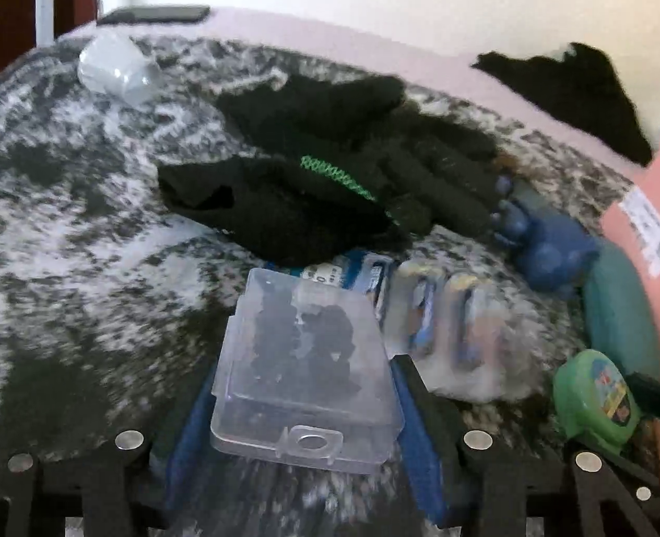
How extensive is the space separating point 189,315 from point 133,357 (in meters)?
0.04

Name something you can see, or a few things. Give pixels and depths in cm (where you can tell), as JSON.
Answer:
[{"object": "clear plastic cup", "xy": [118, 70]}, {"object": "phone", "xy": [157, 13]}, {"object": "clear plastic box", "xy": [306, 368]}, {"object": "blanket", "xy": [21, 248], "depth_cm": 14.5}]

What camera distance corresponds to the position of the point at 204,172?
18.3 centimetres

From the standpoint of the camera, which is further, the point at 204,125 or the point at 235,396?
the point at 204,125

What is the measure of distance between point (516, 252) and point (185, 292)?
21.7 cm

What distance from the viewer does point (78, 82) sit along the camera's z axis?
0.23 meters

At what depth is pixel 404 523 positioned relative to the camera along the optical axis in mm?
128

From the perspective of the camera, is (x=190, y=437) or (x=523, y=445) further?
(x=523, y=445)

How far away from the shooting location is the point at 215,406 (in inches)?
3.42

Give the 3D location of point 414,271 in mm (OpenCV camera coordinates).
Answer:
(50, 2, 199)

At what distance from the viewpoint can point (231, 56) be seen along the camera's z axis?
290 mm

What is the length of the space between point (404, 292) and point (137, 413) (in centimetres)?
15.0

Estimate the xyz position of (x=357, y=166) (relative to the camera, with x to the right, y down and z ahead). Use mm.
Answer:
(17, -61, 200)

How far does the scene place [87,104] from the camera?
0.22 metres

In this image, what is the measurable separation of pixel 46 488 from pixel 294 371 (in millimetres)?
75

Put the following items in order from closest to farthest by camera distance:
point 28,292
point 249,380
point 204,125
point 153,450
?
1. point 153,450
2. point 249,380
3. point 28,292
4. point 204,125

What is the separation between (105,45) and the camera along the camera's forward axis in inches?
7.76

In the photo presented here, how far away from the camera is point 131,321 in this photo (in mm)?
153
